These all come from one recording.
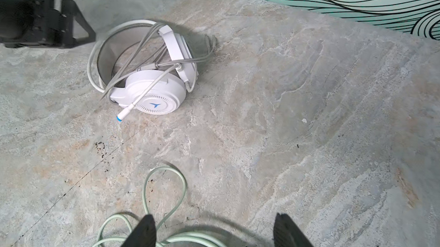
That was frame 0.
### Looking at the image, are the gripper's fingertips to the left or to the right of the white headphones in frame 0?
right

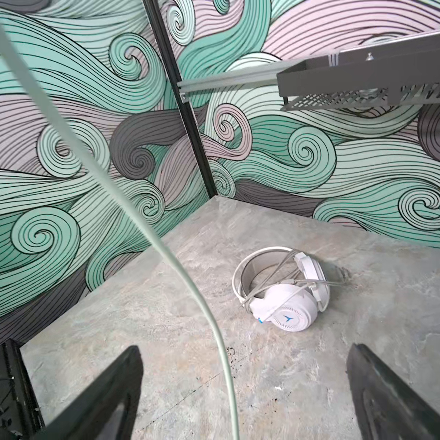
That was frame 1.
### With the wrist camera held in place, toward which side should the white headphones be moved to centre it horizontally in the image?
left

